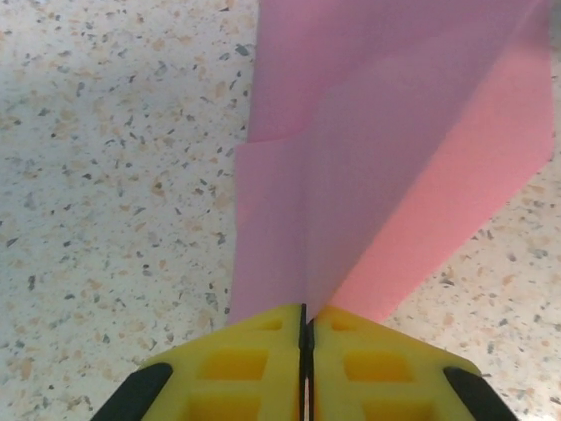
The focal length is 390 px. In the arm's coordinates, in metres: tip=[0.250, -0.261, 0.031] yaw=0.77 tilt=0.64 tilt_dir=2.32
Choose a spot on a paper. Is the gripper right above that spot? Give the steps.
Paper: at (400, 123)
Where the gripper would land: (306, 308)
Error right in the image ≈ 0.030 m
Error up in the image ≈ 0.058 m
Image right, in the arm's axes = (cos(yaw), sin(yaw)) = (cos(0.77), sin(0.77)) = (0.718, 0.696)
Image up, in the arm's axes = (-sin(yaw), cos(yaw)) = (-0.696, 0.718)
Move = error right · image right + error up · image up = 0.030 · (0.718, 0.696) + 0.058 · (-0.696, 0.718) = (-0.019, 0.063) m
Goal = tip + move = (0.250, -0.261) + (-0.019, 0.063) = (0.231, -0.198) m
Length of the move = √((-0.019)² + 0.063²) = 0.066 m
Lined up (within 0.02 m)? 0.066 ≥ 0.02, so no
